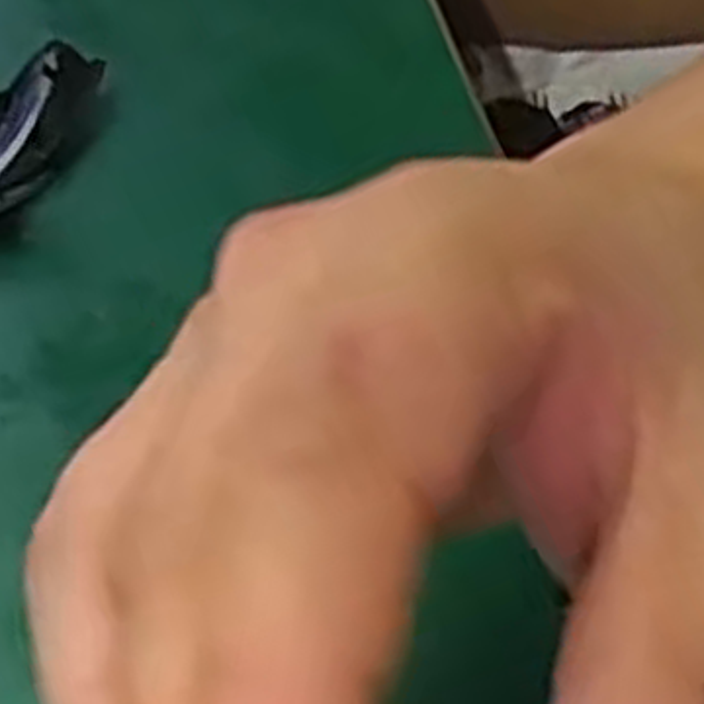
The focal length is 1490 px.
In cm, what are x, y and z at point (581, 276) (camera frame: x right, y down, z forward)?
(2.8, -0.9, 18.7)

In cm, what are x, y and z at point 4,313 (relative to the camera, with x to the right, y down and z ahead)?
(-8.5, -0.9, 36.4)

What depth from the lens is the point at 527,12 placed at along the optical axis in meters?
1.077

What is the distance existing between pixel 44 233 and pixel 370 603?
25.4cm

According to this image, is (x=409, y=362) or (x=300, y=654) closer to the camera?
(x=300, y=654)

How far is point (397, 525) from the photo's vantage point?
0.150m

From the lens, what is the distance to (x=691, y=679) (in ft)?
0.566

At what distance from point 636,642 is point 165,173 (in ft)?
0.837

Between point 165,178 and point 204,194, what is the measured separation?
0.038ft

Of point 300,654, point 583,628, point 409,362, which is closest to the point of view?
point 300,654

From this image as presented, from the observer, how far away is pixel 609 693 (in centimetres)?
17.1

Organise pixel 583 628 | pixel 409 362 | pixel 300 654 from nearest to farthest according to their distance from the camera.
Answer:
pixel 300 654
pixel 409 362
pixel 583 628

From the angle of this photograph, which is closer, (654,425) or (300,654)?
(300,654)

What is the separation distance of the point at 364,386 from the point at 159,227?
0.795 feet

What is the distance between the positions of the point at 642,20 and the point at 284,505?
39.77 inches

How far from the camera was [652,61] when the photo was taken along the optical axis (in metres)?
1.111

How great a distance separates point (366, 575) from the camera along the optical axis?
14.7 centimetres

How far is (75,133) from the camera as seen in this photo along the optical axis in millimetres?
405

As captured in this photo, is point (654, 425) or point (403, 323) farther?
point (654, 425)

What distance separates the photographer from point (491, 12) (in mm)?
1067

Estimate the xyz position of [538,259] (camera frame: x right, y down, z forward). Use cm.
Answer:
(2.2, -1.1, 18.3)

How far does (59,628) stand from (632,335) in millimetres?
81

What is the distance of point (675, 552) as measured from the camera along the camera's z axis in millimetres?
184
